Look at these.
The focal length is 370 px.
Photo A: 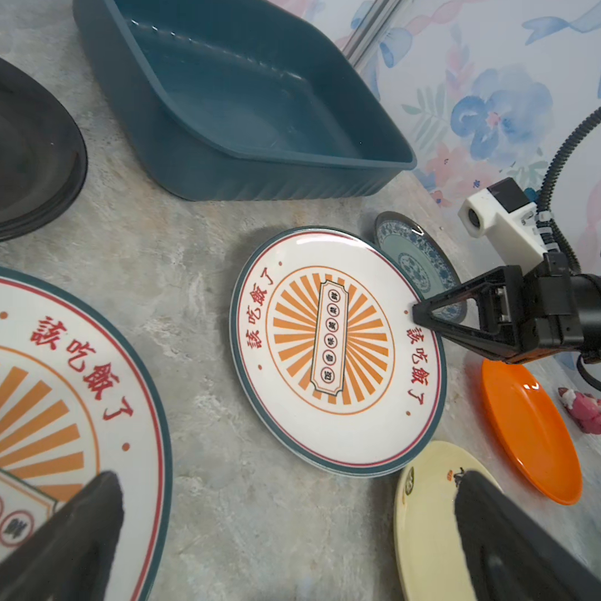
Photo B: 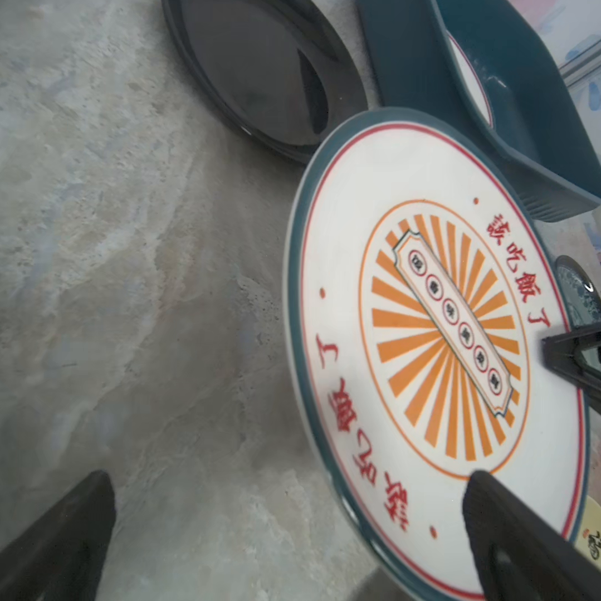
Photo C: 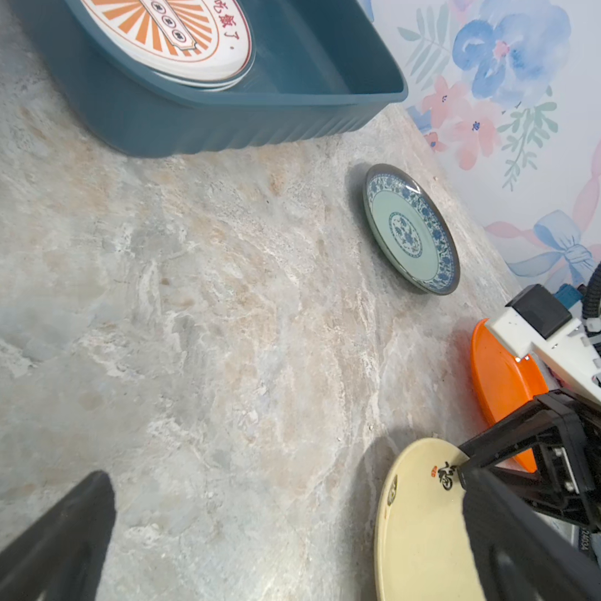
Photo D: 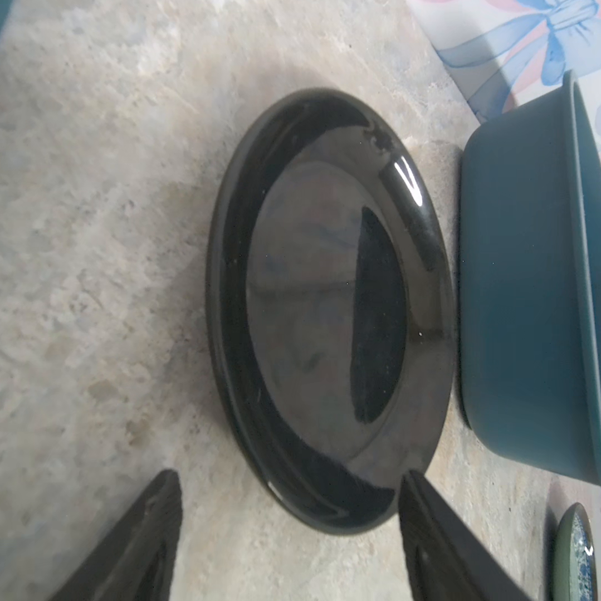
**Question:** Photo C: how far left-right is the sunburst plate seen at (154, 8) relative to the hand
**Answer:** Left by 0.106 metres.

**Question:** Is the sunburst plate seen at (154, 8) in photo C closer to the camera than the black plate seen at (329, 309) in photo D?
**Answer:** No.

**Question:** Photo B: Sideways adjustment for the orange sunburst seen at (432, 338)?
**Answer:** Right by 0.057 metres.

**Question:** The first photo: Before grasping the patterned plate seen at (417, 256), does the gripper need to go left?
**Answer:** No.

